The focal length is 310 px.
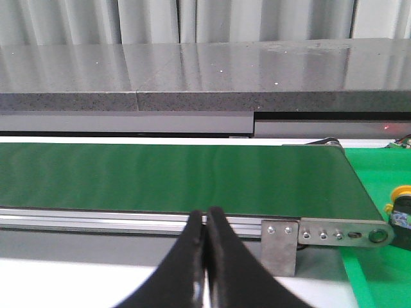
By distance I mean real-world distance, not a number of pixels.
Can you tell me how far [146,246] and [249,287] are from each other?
323mm

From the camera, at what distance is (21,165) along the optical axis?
410 millimetres

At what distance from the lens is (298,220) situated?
0.286m

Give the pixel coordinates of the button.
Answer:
(402, 206)

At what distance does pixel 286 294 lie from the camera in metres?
0.065

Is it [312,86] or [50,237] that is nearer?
[50,237]

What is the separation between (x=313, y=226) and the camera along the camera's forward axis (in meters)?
0.282

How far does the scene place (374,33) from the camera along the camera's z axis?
98.9cm

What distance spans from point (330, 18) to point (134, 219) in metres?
0.956

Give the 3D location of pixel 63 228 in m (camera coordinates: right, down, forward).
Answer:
(-0.155, 0.087, 0.339)

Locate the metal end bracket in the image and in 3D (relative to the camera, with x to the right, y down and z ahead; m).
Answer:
[334, 237], at (0.112, 0.080, 0.282)

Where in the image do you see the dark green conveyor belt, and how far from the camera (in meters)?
[174, 176], 0.365 meters

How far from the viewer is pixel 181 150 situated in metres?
0.423

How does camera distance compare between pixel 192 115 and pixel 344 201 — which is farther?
pixel 192 115

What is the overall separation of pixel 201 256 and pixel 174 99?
512 mm

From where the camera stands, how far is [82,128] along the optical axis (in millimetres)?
643

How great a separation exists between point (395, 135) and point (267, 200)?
377mm

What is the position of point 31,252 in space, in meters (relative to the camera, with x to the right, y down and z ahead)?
(-0.205, 0.122, 0.368)

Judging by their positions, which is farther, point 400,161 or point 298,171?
point 400,161

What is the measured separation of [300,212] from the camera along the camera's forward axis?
0.293 metres
